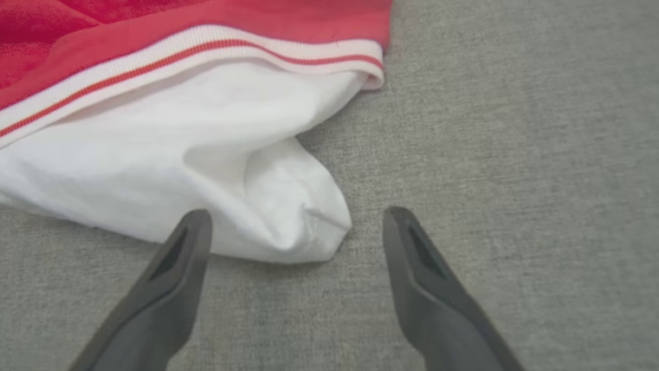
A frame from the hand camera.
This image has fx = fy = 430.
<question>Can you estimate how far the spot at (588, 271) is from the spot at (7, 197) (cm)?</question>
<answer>17.5 centimeters.</answer>
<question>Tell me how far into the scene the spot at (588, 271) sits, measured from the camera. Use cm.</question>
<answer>11.8 centimeters.</answer>
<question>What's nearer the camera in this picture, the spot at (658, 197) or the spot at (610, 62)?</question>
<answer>The spot at (658, 197).</answer>
